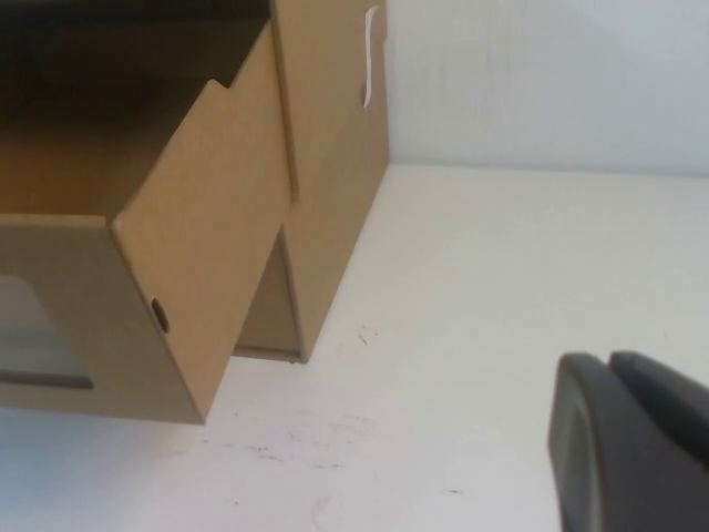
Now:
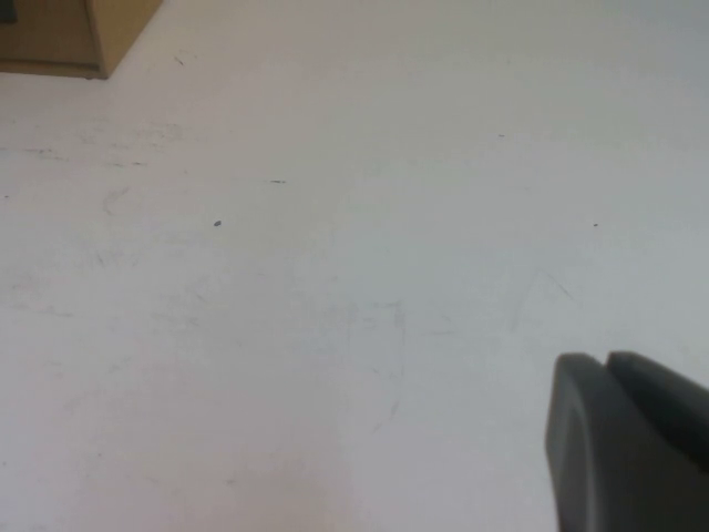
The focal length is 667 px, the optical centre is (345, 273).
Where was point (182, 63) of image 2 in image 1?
[366, 342]
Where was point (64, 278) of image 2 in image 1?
out of view
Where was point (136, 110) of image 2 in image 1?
[332, 400]
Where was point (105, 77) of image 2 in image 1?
[305, 361]
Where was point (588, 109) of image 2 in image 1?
out of view
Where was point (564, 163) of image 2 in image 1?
out of view
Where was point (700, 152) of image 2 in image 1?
out of view
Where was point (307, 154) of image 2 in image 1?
[480, 458]
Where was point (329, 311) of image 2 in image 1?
out of view
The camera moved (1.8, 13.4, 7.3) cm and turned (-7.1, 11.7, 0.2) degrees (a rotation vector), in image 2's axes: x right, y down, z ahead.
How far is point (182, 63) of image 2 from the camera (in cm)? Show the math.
Same point in image 1: (366, 342)
Lens distortion: small
Without the rotation = (366, 342) rotated by (7.1, -11.7, -0.2) degrees = (229, 259)
Shift in y = 259 − 63 = 196 px
Pixels from centre = 259 − 273 = -14 px
Depth = (focal length × move down − pixels from centre × move ahead) / shift = (667 × 13.4 − (-14) × 7.3) / 196 = (8937.8 − (-102.2)) / 196 = 9040 / 196 = 46.1 cm
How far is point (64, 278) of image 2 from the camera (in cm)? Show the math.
Same point in image 1: out of view, so can't triangulate
Depth by eye ≈ 30.8 cm
